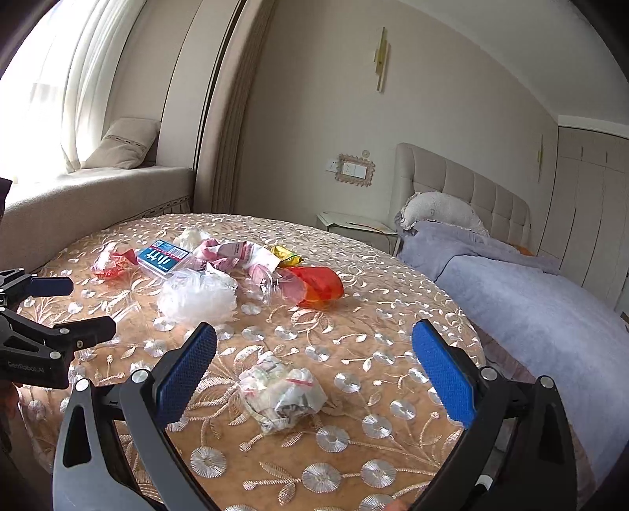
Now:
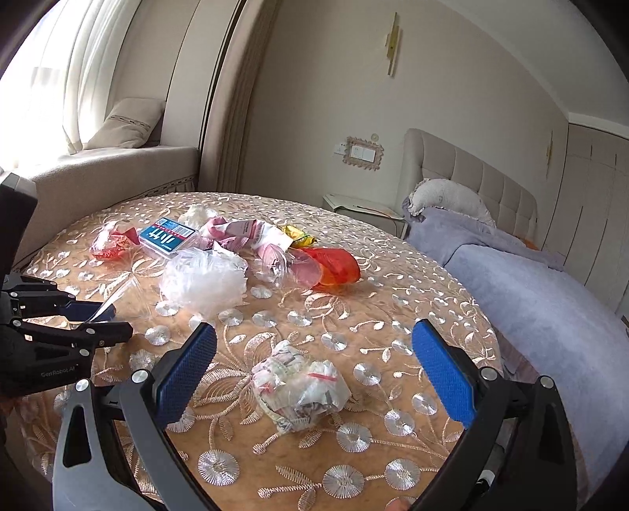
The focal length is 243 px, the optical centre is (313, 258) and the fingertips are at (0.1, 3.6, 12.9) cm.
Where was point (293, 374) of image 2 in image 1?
[273, 379]
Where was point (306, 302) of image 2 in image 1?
[292, 317]
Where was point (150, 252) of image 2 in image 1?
[148, 272]
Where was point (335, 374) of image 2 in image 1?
[311, 379]
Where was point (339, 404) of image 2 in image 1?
[314, 406]
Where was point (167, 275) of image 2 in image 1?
[163, 294]
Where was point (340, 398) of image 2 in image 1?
[315, 400]
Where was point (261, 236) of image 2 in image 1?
[251, 257]
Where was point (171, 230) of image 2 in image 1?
[167, 252]
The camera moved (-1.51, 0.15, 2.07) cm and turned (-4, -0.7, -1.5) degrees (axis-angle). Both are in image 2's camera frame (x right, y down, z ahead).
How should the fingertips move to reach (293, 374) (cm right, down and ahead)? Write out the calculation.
In image 1: (273, 379)
Lens distortion: too large to triangulate
Estimated depth ≈ 13.3 cm
Right of the camera ≈ -1.2 cm
Down from the camera ≈ 7.0 cm
Offset = (right, down, depth) − fingertips = (-1.2, 7.0, 13.3) − (0.1, 3.6, 12.9) = (-1.3, 3.4, 0.4) cm
Between the fingers? no
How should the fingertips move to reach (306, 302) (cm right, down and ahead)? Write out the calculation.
In image 1: (292, 317)
Lens distortion: small
Without the rotation = (292, 317) rotated by (4, 0.7, 1.5) degrees = (294, 299)
Disparity in x = 294 − 306 = -12 px
Pixels from centre = 294 − 313 = -19 px
Depth = (focal length × move right − pixels from centre × move ahead) ÷ disparity = (243 × (-1.51) − (-19) × 2.07) ÷ (-12) = (-366.93 − (-39.33)) ÷ (-12) = -327.6 ÷ (-12) = 27.3 cm
Right of the camera = (x − centre x) × depth ÷ focal length = (306 − 313) × 27.3 ÷ 243 = -0.8 cm
Down from the camera = (y − centre y) × depth ÷ focal length = (302 − 258) × 27.3 ÷ 243 = 4.9 cm
Offset = (right, down, depth) − fingertips = (-0.8, 4.9, 27.3) − (0.1, 3.6, 12.9) = (-0.9, 1.3, 14.4) cm
Between the fingers? no
